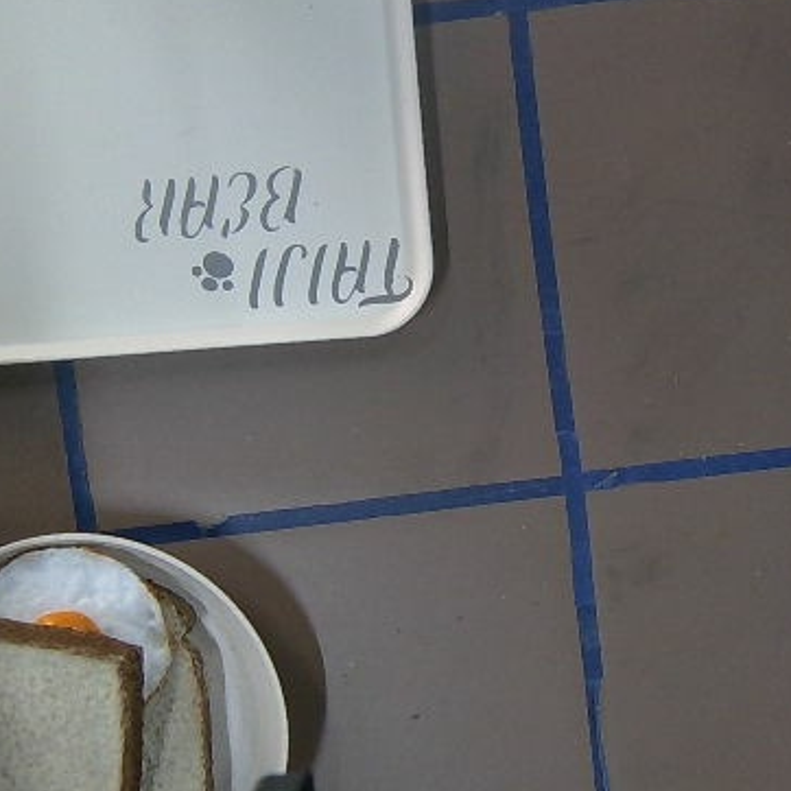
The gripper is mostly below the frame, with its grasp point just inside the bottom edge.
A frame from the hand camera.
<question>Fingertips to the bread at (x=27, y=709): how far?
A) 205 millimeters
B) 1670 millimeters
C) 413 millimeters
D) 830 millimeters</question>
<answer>C) 413 millimeters</answer>
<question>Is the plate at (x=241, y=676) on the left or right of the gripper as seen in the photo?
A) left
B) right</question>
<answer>A) left</answer>
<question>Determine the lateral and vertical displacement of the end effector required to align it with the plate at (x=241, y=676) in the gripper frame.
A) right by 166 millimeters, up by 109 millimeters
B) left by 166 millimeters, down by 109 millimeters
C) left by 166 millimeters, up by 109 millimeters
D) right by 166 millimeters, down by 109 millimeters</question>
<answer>B) left by 166 millimeters, down by 109 millimeters</answer>
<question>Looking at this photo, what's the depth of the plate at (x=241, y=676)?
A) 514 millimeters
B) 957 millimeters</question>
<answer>A) 514 millimeters</answer>
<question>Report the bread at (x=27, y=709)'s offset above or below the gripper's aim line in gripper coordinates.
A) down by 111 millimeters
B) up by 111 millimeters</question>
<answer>A) down by 111 millimeters</answer>
